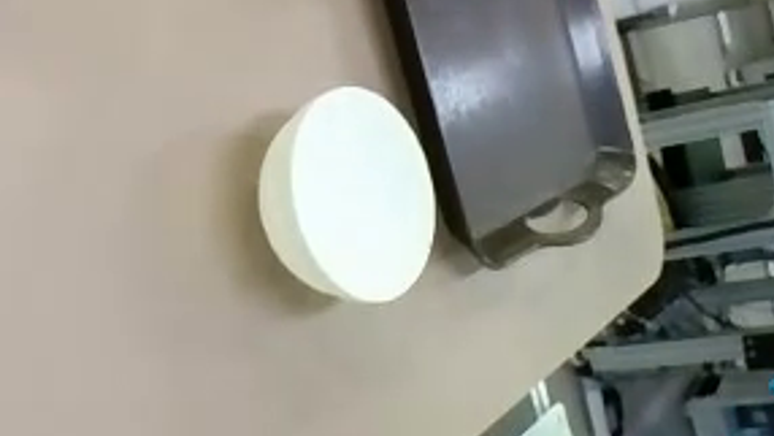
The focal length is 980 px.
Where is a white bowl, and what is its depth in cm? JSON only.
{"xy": [345, 185], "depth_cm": 54.2}
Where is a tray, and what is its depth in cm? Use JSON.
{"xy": [507, 58], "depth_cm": 76.1}
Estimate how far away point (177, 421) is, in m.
0.50
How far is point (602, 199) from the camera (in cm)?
85.3
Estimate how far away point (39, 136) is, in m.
0.42
